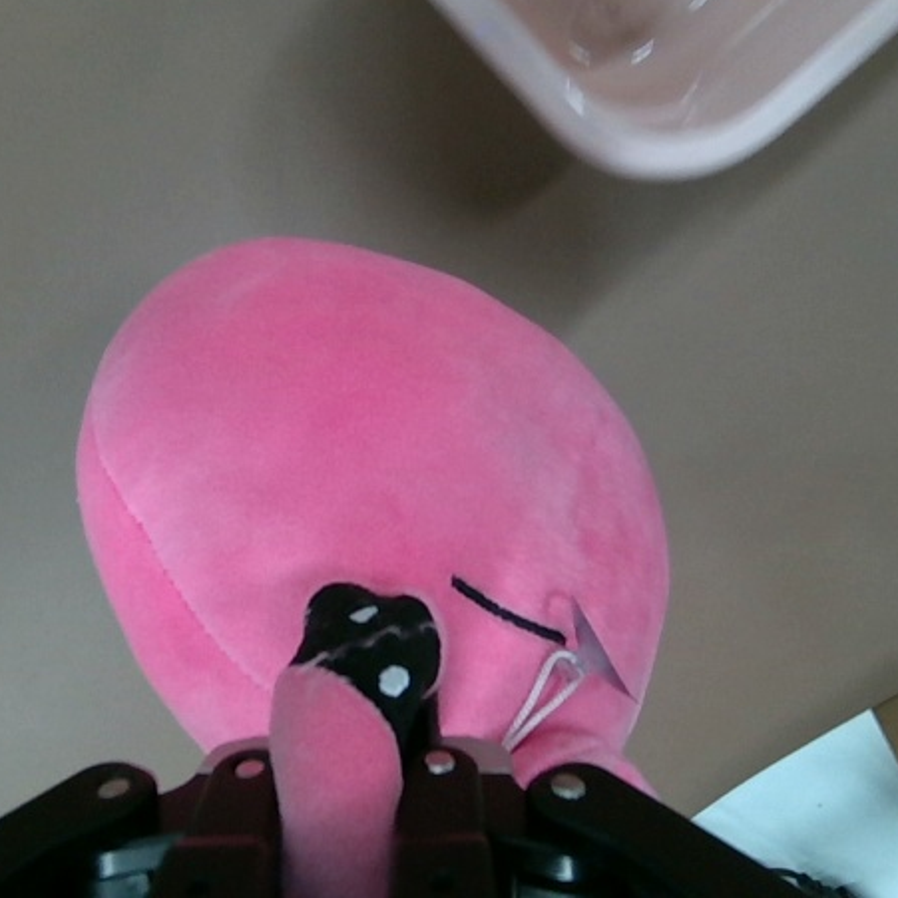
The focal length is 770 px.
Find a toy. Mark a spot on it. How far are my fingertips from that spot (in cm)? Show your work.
Where the fingertips would meet: at (372, 703), depth: about 16.4 cm
Toy: at (371, 514), depth: about 19.2 cm
Ahead = object depth - fingertip depth = 19.2 - 16.4 = 2.8 cm
Right of the fingertips: about -0.2 cm
Down from the fingertips: about -3.7 cm
Straight-line distance = sqrt(ahead^2 + right^2 + down^2) = sqrt(2.8^2 + (-0.2)^2 + (-3.7)^2) = 4.6 cm
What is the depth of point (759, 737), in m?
0.585
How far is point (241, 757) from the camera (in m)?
0.120
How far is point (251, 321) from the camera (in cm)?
24.3
